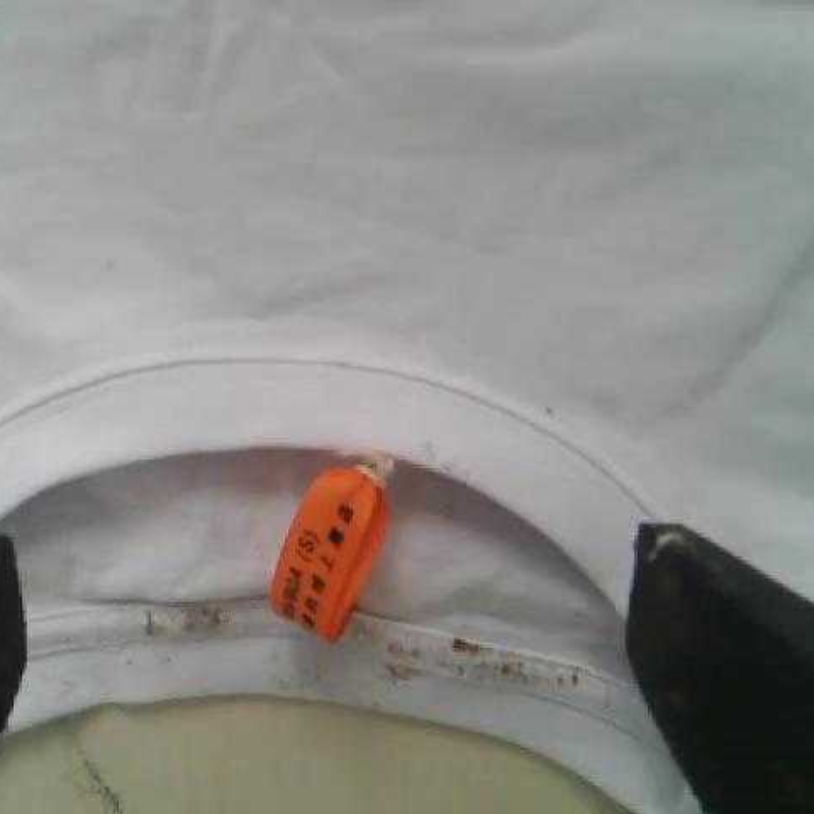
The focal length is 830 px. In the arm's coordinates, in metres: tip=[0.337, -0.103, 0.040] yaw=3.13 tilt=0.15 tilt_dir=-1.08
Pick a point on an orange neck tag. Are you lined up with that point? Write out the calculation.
Orange neck tag: at (329, 550)
Spot straight below the gripper: (335, 502)
Error right in the image ≈ -0.001 m
Error up in the image ≈ -0.009 m
Image right, in the arm's axes = (cos(yaw), sin(yaw)) = (cos(3.13), sin(3.13)) = (-1.000, 0.012)
Image up, in the arm's axes = (-sin(yaw), cos(yaw)) = (-0.012, -1.000)
Move = error right · image right + error up · image up = -0.001 · (-1.000, 0.012) + (-0.009) · (-0.012, -1.000) = (0.001, 0.009) m
Goal = tip + move = (0.337, -0.103) + (0.001, 0.009) = (0.338, -0.094) m
Length of the move = √(0.001² + 0.009²) = 0.009 m
Lined up (within 0.02 m)? 0.009 < 0.02, so yes
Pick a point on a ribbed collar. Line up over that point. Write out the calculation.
Ribbed collar: at (285, 399)
Spot straight below the gripper: (335, 502)
Error right in the image ≈ -0.011 m
Error up in the image ≈ 0.015 m
Image right, in the arm's axes = (cos(yaw), sin(yaw)) = (cos(3.13), sin(3.13)) = (-1.000, 0.012)
Image up, in the arm's axes = (-sin(yaw), cos(yaw)) = (-0.012, -1.000)
Move = error right · image right + error up · image up = -0.011 · (-1.000, 0.012) + 0.015 · (-0.012, -1.000) = (0.011, -0.015) m
Goal = tip + move = (0.337, -0.103) + (0.011, -0.015) = (0.348, -0.118) m
Length of the move = √(0.011² + (-0.015)²) = 0.019 m
Already lined up (within 0.02 m)? 0.019 < 0.02, so yes
